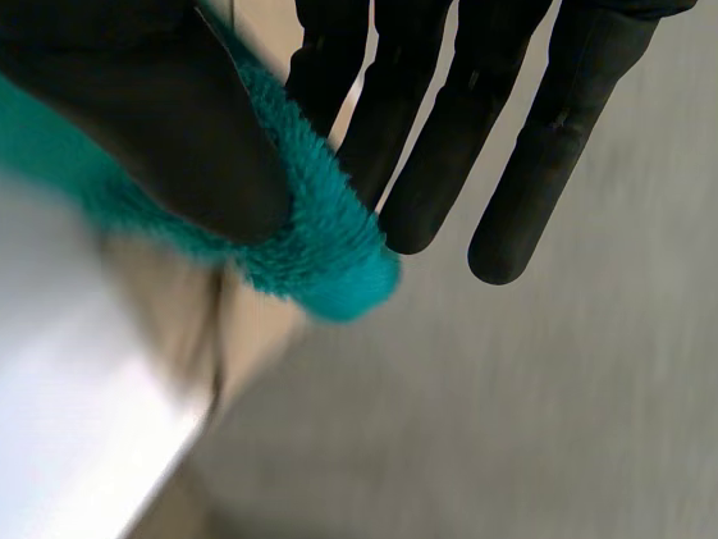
farthest of pixel (695,133) and pixel (684,352): Pixel (684,352)
less depth (pixel (181,414) vs pixel (678,236)): Pixel (181,414)
depth of pixel (314,338): 84.3 centimeters
pixel (460,123) vs pixel (270,16) farther: Pixel (270,16)
dist pixel (270,16) to pixel (314,338): 59.8 centimeters
Distance (pixel (460,123), pixel (678,236)): 58.5 centimeters
